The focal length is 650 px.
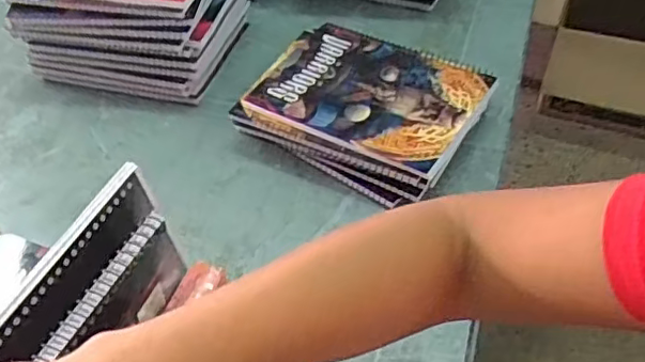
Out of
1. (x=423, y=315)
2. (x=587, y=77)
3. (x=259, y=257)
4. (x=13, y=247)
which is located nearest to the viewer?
(x=423, y=315)

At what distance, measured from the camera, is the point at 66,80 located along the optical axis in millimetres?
725

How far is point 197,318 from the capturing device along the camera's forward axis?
27.9 centimetres

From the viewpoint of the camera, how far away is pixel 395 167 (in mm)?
565

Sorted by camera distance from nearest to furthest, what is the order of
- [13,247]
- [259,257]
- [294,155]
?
[13,247], [259,257], [294,155]

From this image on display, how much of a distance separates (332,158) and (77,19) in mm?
290

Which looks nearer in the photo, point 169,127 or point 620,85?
point 169,127

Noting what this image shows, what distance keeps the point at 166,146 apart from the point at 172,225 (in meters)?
0.11

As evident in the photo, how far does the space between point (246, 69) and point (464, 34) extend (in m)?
0.26

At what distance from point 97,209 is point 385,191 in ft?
0.94

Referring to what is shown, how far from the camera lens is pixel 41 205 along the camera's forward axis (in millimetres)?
624

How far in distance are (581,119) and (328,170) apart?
1.48 metres

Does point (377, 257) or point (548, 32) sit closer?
point (377, 257)

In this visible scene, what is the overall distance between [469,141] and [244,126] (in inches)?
8.51

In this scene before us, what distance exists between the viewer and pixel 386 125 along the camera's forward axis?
58.9 cm

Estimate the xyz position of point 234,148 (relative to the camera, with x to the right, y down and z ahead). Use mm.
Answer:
(-86, -31, 640)

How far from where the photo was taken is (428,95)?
618mm

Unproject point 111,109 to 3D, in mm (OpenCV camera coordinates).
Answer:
(-223, -76, 694)

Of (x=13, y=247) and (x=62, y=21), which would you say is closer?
(x=13, y=247)

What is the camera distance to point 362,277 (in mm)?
321

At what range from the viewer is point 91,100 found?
0.71 meters

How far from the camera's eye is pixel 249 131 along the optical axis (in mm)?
628

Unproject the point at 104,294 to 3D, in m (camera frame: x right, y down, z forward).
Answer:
(-0.108, 0.056, 0.324)
